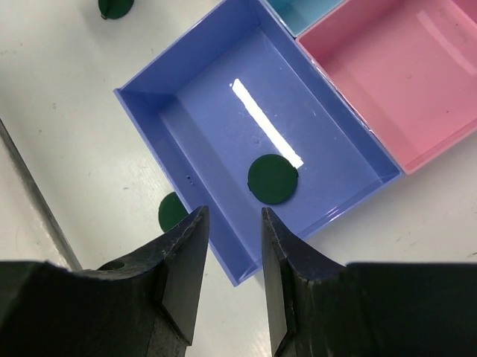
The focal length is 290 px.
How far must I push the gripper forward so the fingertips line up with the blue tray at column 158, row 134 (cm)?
15.3cm.

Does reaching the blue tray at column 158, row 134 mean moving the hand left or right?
Left.

